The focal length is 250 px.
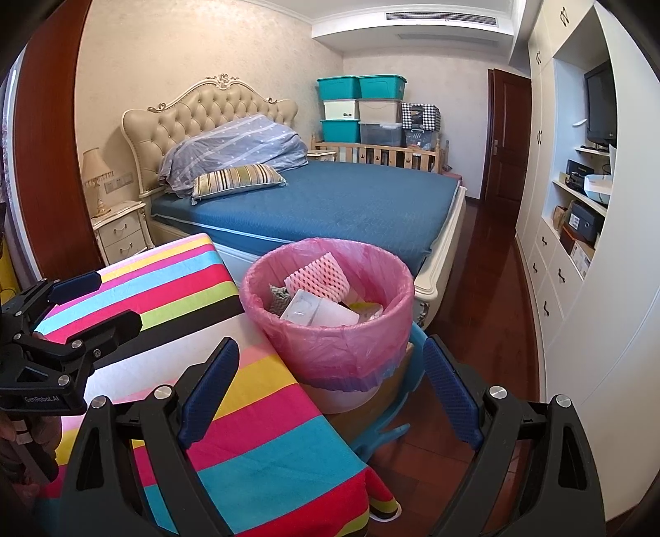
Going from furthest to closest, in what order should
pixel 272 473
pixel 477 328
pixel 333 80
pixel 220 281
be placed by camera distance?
1. pixel 333 80
2. pixel 477 328
3. pixel 220 281
4. pixel 272 473

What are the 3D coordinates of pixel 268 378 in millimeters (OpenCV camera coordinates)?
(-63, 105, 234)

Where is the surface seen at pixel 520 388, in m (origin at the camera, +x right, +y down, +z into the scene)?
(0.885, 0.541, 0.861)

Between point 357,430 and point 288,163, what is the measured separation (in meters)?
1.978

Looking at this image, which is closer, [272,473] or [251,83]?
[272,473]

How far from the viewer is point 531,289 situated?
131.9cm

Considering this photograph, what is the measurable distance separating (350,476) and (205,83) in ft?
8.498

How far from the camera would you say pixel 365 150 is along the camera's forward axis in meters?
2.948

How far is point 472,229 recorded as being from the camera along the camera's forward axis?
7.826 feet

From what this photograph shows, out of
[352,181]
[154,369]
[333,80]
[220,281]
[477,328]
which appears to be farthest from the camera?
[333,80]

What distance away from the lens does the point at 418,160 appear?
2669mm

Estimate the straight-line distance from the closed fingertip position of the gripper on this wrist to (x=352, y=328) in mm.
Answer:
126

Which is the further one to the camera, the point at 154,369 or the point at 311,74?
the point at 311,74

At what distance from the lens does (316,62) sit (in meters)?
2.672

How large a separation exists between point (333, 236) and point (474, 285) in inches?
48.21

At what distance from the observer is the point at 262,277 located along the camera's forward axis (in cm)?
37.4

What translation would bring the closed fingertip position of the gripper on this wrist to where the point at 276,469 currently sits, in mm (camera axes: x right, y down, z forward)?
(-46, 120, 27)

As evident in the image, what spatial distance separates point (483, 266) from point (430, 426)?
1459 mm

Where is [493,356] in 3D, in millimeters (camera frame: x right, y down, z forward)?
(810, 417, 1047)

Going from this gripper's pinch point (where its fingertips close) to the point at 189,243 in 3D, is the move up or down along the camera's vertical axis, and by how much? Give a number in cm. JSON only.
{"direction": "up", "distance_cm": 10.3}

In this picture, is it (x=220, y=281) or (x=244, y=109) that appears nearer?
(x=220, y=281)

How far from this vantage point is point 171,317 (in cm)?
30.6

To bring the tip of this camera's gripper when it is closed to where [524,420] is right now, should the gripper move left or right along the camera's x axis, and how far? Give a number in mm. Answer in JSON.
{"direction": "right", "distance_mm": 62}

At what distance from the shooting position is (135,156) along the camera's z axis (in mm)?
1340

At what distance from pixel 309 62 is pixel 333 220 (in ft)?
10.336

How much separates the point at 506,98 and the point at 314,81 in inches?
102.09

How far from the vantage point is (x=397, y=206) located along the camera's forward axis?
1.091 meters
